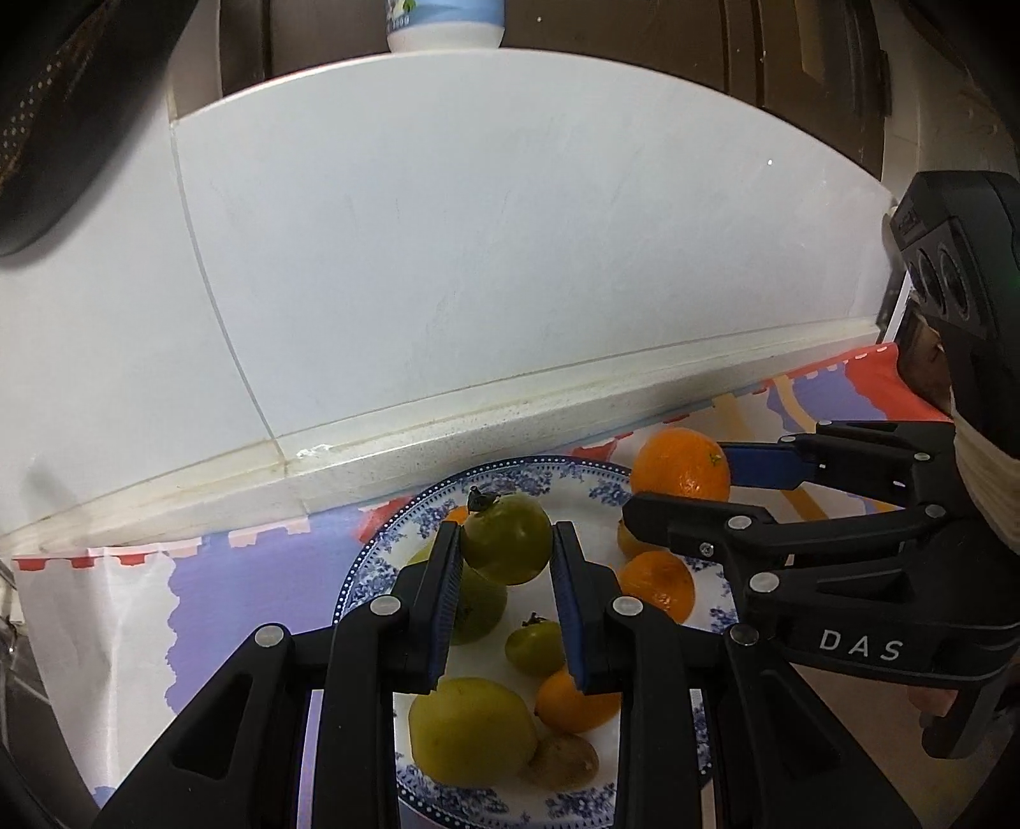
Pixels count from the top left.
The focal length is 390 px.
> Measure the width of the green fruit from the image.
2.6 cm
> Range to the green fruit?
10.6 cm
